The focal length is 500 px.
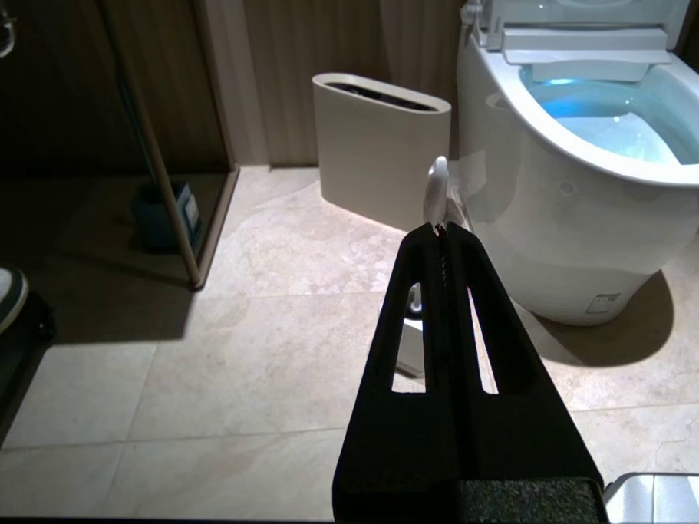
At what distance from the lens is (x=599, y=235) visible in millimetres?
719

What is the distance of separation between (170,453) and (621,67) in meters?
1.034

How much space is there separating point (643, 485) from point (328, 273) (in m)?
0.728

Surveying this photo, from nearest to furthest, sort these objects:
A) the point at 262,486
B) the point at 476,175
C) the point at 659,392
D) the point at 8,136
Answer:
the point at 262,486 → the point at 659,392 → the point at 476,175 → the point at 8,136

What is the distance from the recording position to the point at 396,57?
1.206m

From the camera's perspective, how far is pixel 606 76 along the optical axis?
0.902m

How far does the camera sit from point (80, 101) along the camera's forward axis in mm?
1287

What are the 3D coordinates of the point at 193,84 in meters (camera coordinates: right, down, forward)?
(-0.375, -0.435, 1.248)

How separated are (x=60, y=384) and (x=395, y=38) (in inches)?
39.48

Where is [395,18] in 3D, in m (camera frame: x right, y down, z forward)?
(0.109, -0.565, 1.144)

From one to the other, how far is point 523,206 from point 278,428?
0.550m

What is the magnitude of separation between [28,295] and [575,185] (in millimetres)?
933

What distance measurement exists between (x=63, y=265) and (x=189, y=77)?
20.55 inches

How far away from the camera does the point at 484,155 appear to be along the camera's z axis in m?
0.949

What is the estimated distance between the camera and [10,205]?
1.333m

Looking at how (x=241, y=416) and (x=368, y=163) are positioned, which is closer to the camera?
(x=241, y=416)

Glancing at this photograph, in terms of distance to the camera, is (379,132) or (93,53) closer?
(379,132)

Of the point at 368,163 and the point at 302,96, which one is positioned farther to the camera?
the point at 302,96

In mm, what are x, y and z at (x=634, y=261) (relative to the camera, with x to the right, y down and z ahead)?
(463, -2, 763)

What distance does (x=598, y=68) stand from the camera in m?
0.890

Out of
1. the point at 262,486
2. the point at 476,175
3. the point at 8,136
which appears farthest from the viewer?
the point at 8,136

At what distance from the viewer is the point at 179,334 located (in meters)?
0.979

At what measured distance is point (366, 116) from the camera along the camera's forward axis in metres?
1.036
